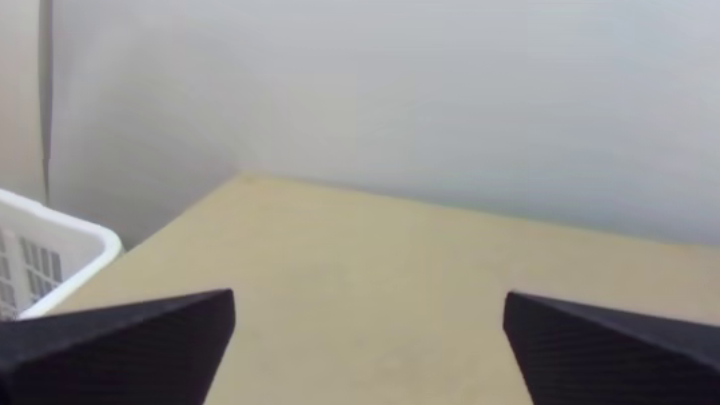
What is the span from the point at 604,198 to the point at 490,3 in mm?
290

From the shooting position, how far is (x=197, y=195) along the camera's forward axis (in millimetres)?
631

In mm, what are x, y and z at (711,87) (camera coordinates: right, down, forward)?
(470, -150, 472)

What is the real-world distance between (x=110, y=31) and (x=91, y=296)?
1.504 feet

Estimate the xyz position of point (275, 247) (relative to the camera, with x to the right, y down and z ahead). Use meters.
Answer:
(-0.071, 0.039, 0.386)

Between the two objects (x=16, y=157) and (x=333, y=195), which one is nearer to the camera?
(x=333, y=195)

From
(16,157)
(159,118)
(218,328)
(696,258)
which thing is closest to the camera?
(218,328)

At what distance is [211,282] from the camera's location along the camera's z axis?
1.069ft

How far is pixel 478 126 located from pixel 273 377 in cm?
40.3

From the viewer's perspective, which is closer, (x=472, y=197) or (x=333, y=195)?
(x=333, y=195)

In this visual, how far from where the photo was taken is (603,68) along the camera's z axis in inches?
19.47

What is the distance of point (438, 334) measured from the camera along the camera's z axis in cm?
30.3

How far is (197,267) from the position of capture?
34.1 cm

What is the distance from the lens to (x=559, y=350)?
0.266 feet

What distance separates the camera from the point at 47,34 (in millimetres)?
589

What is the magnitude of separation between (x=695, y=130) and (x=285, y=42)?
0.556 meters

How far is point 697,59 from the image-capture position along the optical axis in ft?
1.521

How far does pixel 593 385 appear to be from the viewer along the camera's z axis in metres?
0.069

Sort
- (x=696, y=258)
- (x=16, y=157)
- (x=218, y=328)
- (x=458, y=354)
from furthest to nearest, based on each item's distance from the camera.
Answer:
(x=16, y=157) > (x=696, y=258) > (x=458, y=354) > (x=218, y=328)

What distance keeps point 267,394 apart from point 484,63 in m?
0.439

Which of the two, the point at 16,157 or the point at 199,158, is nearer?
the point at 199,158

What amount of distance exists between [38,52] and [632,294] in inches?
34.67

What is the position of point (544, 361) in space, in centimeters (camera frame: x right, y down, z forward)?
(3.8, 3.3, 8.7)
